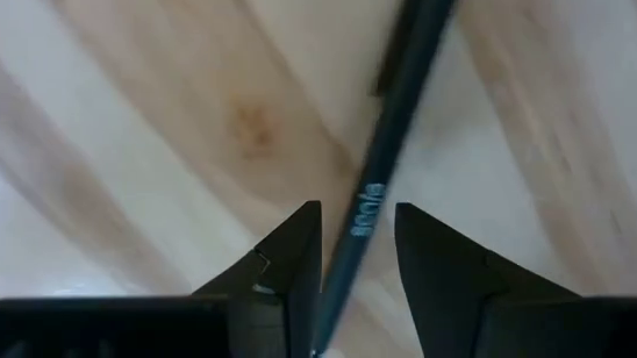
Query: From the jaws, how far left or right is the blurred dark pen at pixel <386, 166>? Tell me briefly.
Result: Should be 0.3 inches to the right.
Query: In the tool frame, what's the up-or-down component of the offset to the blurred dark pen at pixel <386, 166> from the tool axis? Tell me briefly.
Result: 0.5 inches up.
Query: fingertips to the blurred dark pen at pixel <386, 166>, forward component along the gripper's axis only? Tell me briefly.
Result: 0.3 inches or so.
